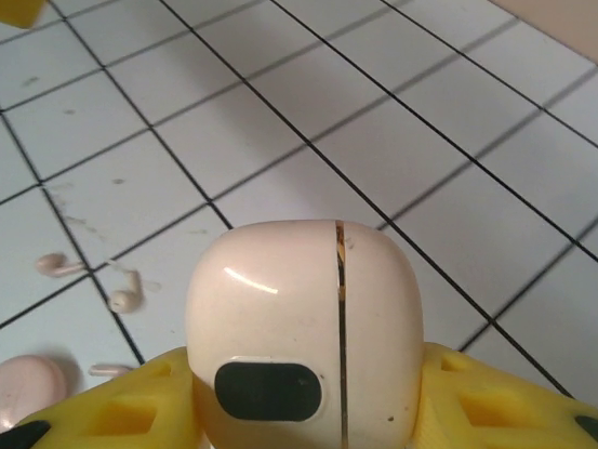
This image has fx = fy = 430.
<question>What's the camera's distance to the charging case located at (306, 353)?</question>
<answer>Roughly 0.071m</answer>
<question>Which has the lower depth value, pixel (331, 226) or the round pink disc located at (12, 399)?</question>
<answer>Pixel (331, 226)</answer>
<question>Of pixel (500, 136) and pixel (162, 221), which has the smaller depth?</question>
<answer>Pixel (162, 221)</answer>
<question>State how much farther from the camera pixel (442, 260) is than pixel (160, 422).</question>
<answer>Roughly 0.251m</answer>
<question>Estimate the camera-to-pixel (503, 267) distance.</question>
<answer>Roughly 0.312m</answer>
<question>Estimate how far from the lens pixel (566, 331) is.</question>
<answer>Roughly 0.289m</answer>
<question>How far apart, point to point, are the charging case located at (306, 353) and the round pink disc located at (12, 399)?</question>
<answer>Roughly 0.267m</answer>
